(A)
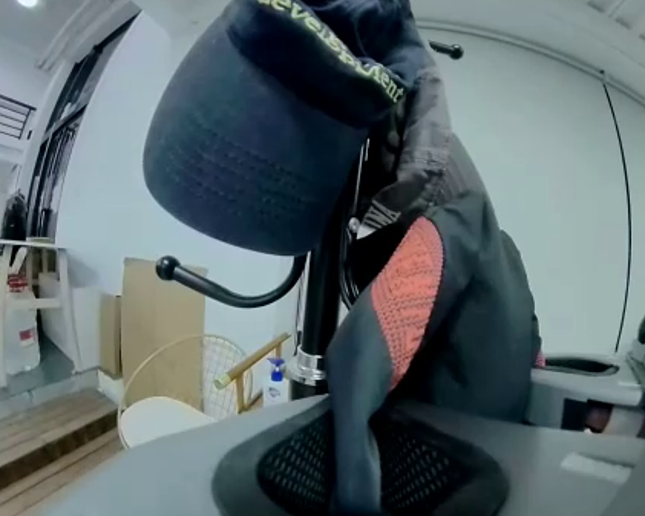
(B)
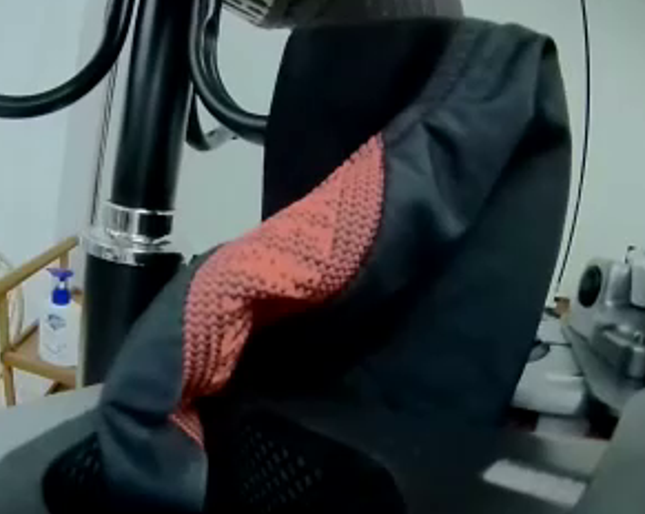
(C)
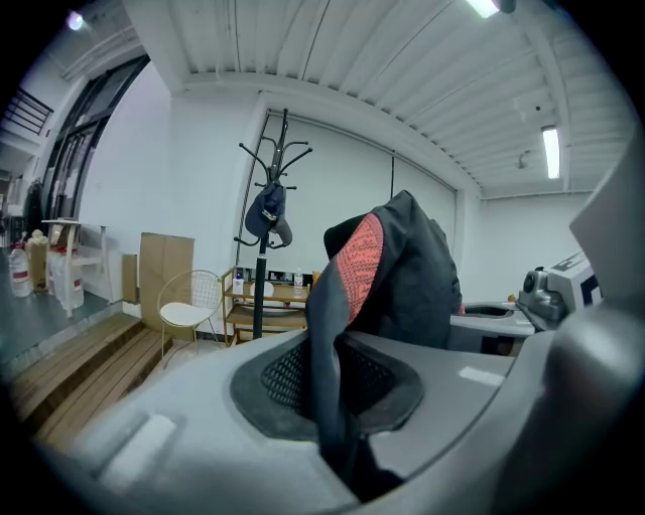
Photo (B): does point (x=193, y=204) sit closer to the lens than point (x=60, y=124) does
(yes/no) No.
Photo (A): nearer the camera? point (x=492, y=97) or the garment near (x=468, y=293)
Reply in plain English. The garment near (x=468, y=293), by the look of it.
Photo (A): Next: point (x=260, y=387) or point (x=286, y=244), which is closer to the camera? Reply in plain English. Point (x=286, y=244) is the nearer one.
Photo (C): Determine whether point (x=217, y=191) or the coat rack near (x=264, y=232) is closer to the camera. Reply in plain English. Closer: the coat rack near (x=264, y=232)
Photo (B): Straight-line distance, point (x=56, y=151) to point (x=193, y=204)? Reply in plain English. About 411 mm apart.
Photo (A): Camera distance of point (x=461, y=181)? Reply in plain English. 151 mm, roughly.
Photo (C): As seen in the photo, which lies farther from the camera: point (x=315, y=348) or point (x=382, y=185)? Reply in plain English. Point (x=382, y=185) is the more distant one.
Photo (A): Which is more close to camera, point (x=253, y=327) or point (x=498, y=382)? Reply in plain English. Point (x=498, y=382) is closest.
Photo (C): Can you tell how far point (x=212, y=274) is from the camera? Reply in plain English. I'd estimate 1178 mm.
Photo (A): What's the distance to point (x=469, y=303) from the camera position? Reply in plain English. 91 mm from the camera.
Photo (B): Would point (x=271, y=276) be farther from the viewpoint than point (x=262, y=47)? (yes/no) No.
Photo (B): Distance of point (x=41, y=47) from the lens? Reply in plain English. Around 508 mm.
